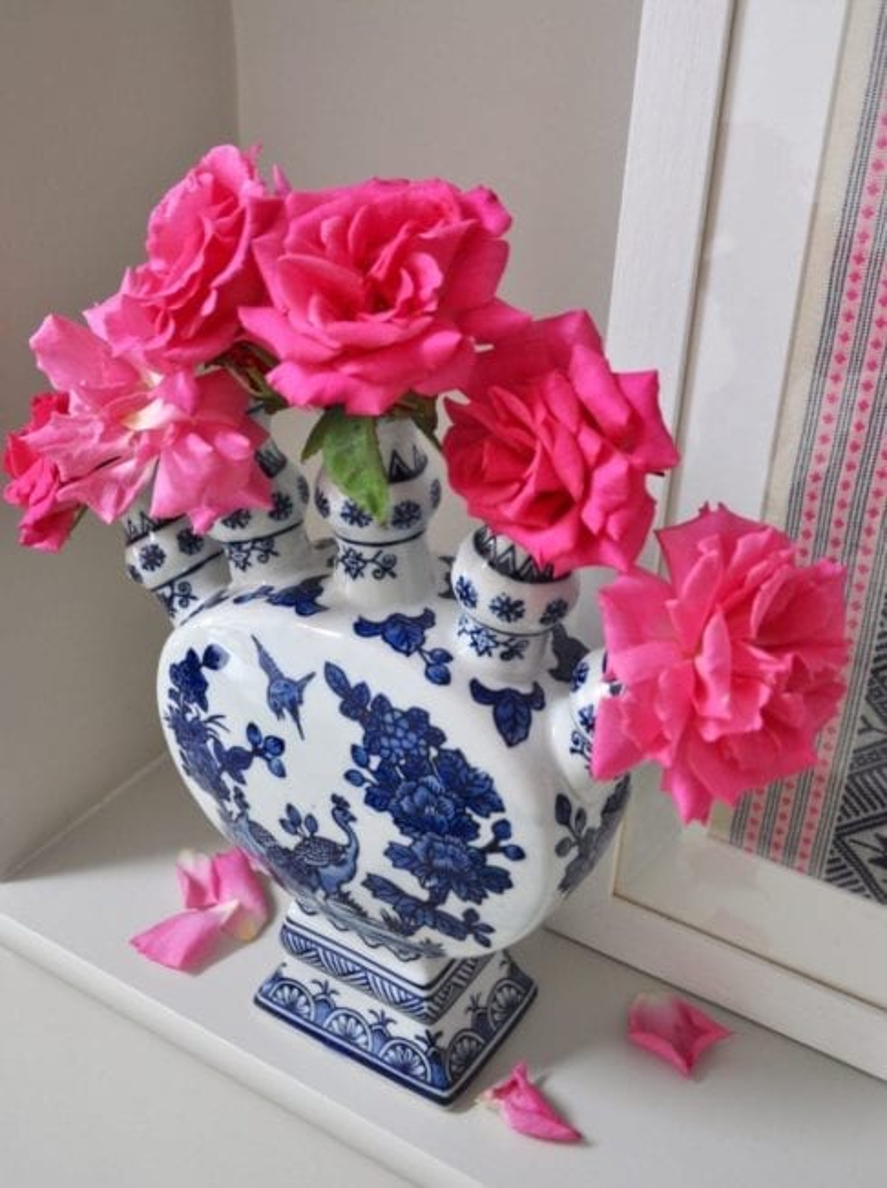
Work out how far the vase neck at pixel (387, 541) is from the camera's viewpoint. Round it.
60 cm
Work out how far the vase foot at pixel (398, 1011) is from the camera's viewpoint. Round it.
69 cm
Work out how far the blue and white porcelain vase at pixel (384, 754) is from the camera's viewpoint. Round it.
61 cm
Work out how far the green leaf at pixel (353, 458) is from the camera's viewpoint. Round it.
56 cm
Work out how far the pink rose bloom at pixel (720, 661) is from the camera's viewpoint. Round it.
52 cm
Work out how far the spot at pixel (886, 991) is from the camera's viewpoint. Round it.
67 cm
